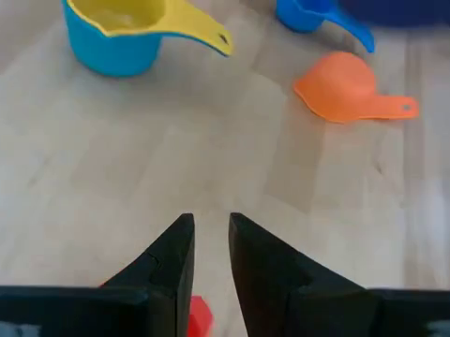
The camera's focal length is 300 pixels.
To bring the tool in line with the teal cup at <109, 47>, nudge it left.
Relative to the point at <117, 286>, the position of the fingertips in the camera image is higher.
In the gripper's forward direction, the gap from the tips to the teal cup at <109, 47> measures 0.160 meters.
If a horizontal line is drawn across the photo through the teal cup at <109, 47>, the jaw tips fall below it.
